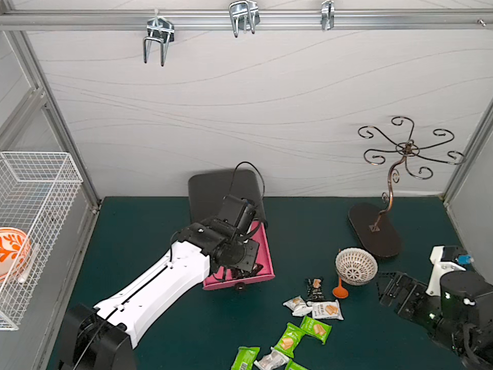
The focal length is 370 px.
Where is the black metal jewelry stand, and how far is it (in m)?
(382, 241), 1.110 m
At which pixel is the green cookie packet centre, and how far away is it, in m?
(287, 343), 0.911 m
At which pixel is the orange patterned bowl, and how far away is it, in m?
(11, 247), 0.686 m
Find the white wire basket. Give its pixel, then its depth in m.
(0, 223), 0.755 m
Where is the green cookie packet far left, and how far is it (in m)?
(240, 368), 0.856 m
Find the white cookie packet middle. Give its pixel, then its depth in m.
(275, 360), 0.876 m
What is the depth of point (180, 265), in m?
0.56
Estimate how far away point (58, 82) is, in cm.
96.2
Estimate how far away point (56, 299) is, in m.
1.05
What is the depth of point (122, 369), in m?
0.46
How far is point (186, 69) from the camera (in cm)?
92.6
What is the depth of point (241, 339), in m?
0.94
